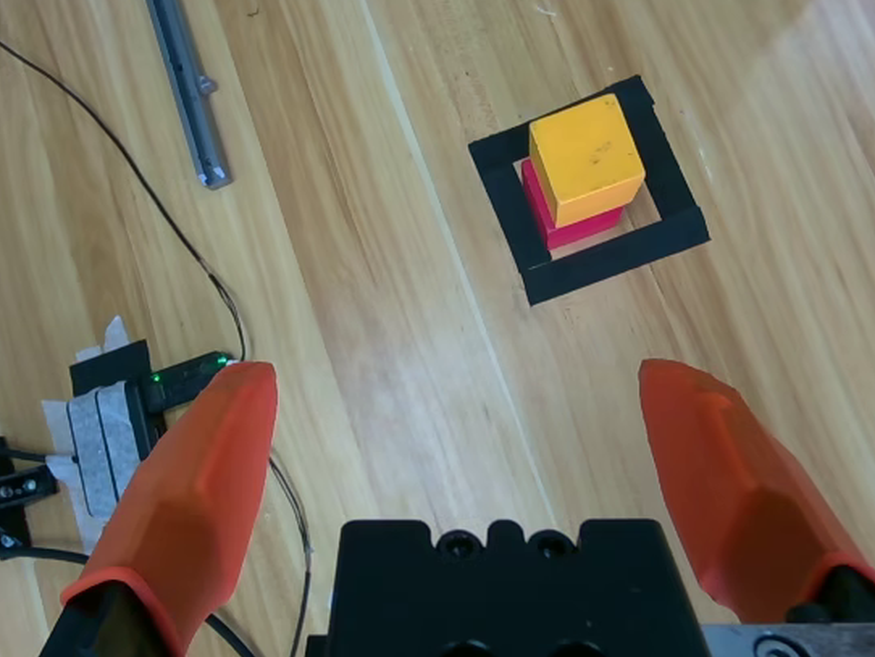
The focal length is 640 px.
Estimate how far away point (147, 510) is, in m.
0.10
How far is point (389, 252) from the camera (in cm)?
36.9
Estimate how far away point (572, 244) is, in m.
0.35
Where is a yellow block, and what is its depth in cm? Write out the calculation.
Position in the image: (594, 157)
Edges: (565, 108), (604, 212)
Size in the image = sqrt((604 - 565)^2 + (212 - 108)^2) = 111 px
True size ≈ 5.1 cm
Distance = focal length * true size / size in the image = 640 * 5.1 / 111 = 29.4 cm
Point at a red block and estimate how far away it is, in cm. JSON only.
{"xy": [561, 238], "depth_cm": 33.5}
